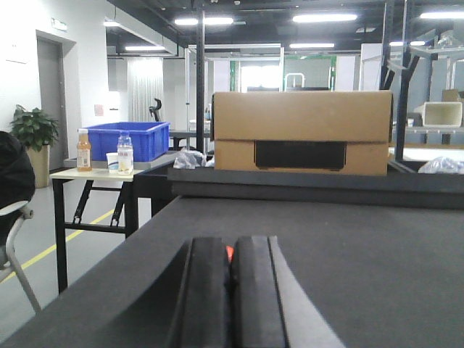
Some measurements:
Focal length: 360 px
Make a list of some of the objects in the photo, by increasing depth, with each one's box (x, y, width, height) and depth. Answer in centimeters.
- brown cardboard box: [214, 91, 178, 84], 94.5 cm
- clear water bottle: [117, 131, 16, 44], 145.4 cm
- white paper cup: [106, 152, 12, 21], 151.1 cm
- clear plastic bag: [173, 149, 33, 20], 152.2 cm
- blue plastic crate: [87, 122, 82, 40], 164.8 cm

